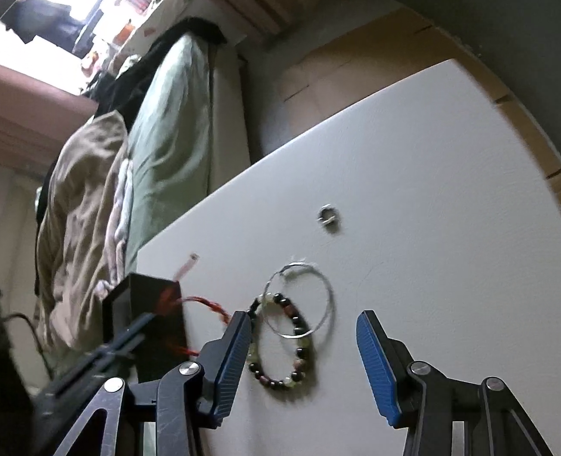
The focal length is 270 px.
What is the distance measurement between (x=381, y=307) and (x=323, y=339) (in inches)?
1.67

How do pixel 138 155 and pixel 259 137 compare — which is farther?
pixel 259 137

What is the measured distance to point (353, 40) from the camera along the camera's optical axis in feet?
2.805

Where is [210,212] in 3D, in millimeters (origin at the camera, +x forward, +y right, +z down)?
(262, -71, -16)

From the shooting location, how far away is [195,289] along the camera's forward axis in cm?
24.5

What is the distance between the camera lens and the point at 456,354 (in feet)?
0.333

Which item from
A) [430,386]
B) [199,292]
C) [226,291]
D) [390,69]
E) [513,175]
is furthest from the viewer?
[390,69]

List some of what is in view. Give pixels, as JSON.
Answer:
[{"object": "beaded bracelet", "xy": [284, 348]}, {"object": "hoop", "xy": [301, 303]}]

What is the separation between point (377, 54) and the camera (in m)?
0.760

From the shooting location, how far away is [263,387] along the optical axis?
0.169 metres

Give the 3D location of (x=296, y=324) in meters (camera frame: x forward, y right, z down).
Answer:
(0.165, 0.010, 0.063)

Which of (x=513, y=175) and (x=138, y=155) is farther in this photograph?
(x=138, y=155)

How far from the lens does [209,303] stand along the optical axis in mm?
225

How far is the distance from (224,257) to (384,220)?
0.140 meters

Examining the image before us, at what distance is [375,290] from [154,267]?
0.904 ft

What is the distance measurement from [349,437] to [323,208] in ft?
0.499

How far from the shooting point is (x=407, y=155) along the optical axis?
0.150m

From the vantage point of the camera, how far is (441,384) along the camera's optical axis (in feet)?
0.194
